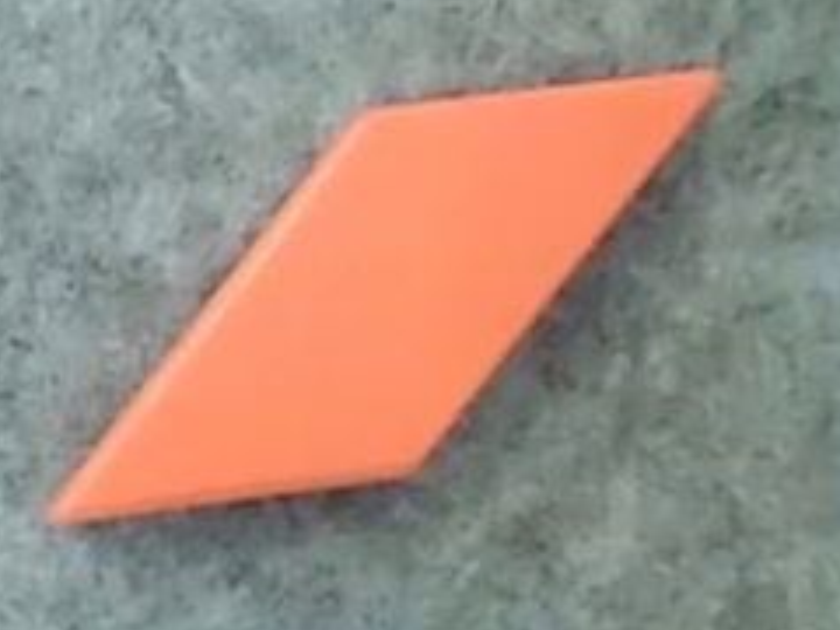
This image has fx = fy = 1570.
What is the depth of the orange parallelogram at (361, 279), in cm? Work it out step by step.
Real span: about 2.6 cm
Endpoints: (277, 212), (488, 379)
Span in pixels = sqrt((488 - 277)^2 + (379 - 212)^2) = 269 px
Depth = focal length * real span / span in pixels = 1570 * 2.6 / 269 = 15.2 cm
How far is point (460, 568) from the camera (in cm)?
16.0
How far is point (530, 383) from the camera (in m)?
0.159
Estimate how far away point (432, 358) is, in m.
0.150
